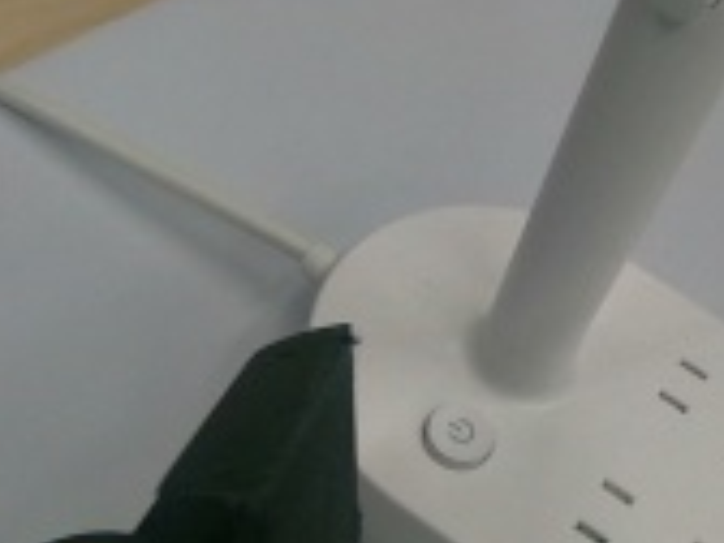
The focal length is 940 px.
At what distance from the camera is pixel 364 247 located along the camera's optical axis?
9.42 inches

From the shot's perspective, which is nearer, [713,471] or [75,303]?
[713,471]

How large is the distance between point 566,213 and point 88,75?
0.617 feet

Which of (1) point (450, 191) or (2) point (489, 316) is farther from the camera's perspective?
(1) point (450, 191)

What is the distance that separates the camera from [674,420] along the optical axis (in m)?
0.217

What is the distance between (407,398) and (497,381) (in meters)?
0.022

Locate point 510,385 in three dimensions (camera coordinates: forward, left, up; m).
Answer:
(0.214, -0.035, -0.027)

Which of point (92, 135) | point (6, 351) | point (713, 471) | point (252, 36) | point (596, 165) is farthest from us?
point (252, 36)

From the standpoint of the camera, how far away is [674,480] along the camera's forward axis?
20.7cm

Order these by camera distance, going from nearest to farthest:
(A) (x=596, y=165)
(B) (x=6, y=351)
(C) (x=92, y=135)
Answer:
1. (A) (x=596, y=165)
2. (B) (x=6, y=351)
3. (C) (x=92, y=135)

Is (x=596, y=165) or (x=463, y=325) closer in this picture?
(x=596, y=165)

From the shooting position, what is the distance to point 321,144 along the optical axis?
0.992 feet

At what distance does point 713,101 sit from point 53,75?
0.220m

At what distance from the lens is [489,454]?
0.205 meters

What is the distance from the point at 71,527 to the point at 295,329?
75mm

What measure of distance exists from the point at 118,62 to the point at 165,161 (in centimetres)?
5.5

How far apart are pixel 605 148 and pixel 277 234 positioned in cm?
11.8

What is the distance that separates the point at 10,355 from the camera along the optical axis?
243mm

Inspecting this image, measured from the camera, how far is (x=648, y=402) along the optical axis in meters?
0.219

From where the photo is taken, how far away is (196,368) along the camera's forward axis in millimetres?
246

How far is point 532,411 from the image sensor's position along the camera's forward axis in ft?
0.702

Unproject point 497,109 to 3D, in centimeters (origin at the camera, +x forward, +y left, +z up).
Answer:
(32.4, -4.8, 5.5)

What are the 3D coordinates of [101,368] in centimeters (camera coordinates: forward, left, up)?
(24.3, 6.4, -2.5)
